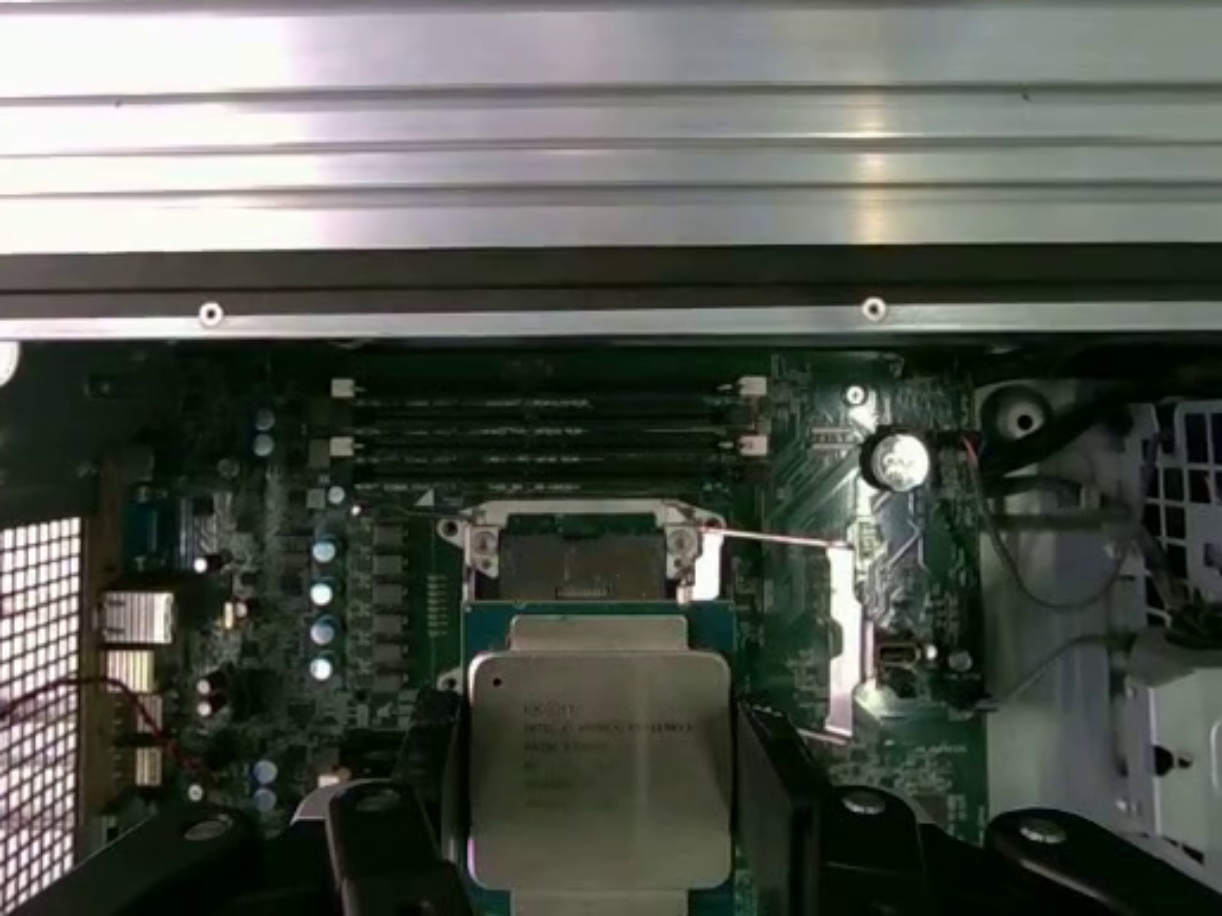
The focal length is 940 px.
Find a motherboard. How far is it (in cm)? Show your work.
Pixel: (366, 525)
Opposite edges: (103, 628), (981, 628)
Size in pixels = 981 - 103 = 878 px
Physical size ≈ 30.3 cm
Distance = focal length * physical size / size in pixels = 940 * 30.3 / 878 = 32.4 cm
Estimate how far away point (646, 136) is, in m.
0.371
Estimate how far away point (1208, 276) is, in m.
0.191
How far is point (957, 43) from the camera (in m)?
0.371
